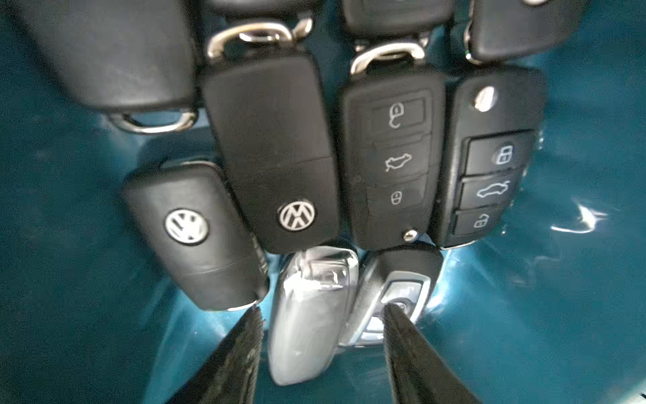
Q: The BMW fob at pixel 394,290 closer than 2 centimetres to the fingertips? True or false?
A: false
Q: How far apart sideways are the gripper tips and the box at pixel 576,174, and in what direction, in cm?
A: right: 8.1 centimetres
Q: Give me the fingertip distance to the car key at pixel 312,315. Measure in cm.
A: ~0.7 centimetres
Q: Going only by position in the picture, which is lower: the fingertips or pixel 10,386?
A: pixel 10,386
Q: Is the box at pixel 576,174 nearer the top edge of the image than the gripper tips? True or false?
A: true
